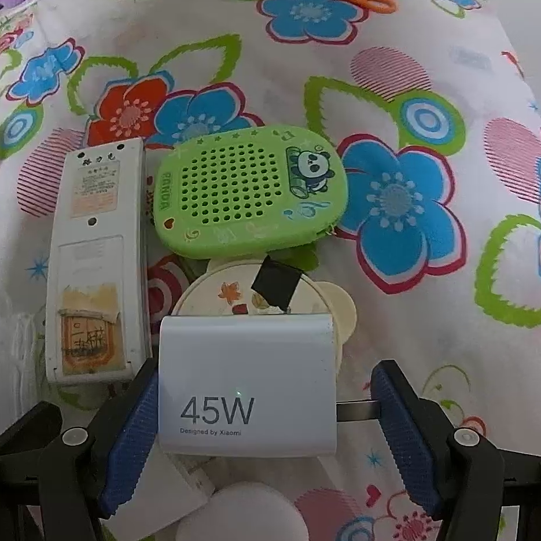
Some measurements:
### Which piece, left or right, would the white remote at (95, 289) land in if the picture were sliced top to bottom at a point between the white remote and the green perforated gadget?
left

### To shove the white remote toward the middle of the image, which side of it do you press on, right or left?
left

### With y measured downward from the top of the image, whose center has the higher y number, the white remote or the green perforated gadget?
the white remote

